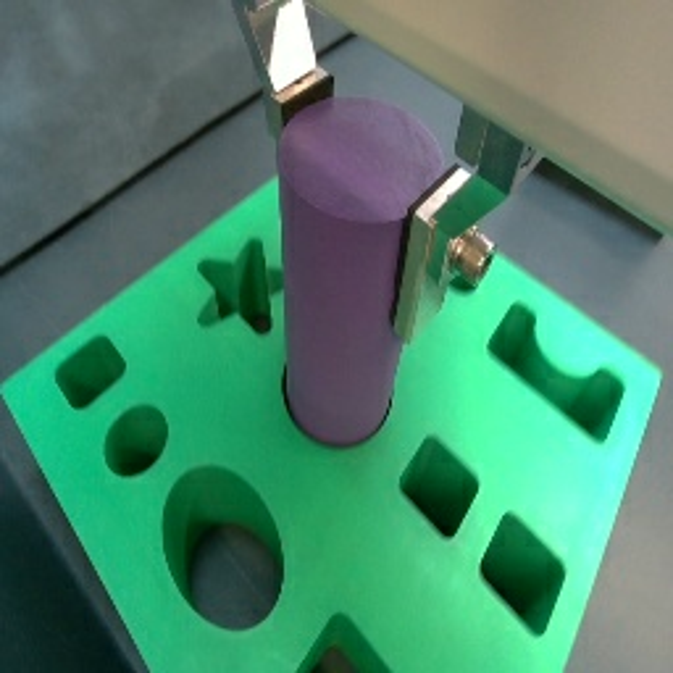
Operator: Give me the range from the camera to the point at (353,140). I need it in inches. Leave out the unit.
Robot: 4.9
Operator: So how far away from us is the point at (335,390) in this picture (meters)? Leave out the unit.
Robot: 0.151
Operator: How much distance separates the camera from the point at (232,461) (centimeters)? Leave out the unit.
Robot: 17.5
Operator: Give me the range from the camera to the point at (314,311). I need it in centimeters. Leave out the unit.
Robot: 13.2
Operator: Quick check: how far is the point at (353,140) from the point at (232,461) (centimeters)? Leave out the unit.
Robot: 11.0
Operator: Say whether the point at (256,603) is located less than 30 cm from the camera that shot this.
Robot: yes
